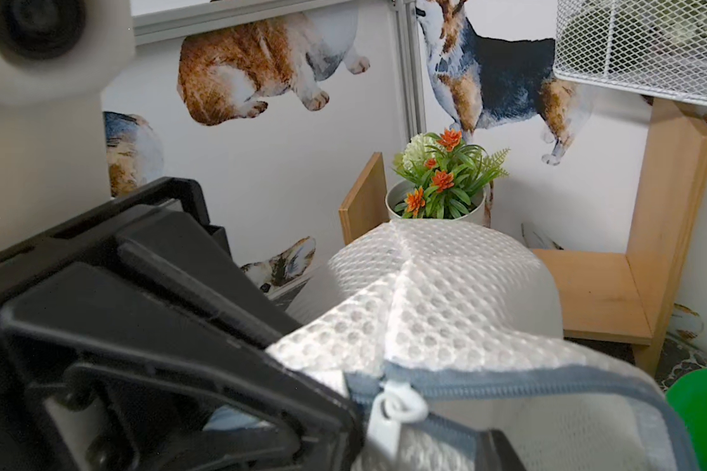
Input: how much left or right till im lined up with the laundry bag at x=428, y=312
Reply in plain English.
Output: 0.3 cm right.
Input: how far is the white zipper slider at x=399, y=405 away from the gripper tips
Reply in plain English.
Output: Roughly 1.4 cm.
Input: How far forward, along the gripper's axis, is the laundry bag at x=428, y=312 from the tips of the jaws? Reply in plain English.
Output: 1.8 cm along the approach axis.
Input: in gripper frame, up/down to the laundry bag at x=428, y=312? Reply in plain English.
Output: Estimate: 2.2 cm up.
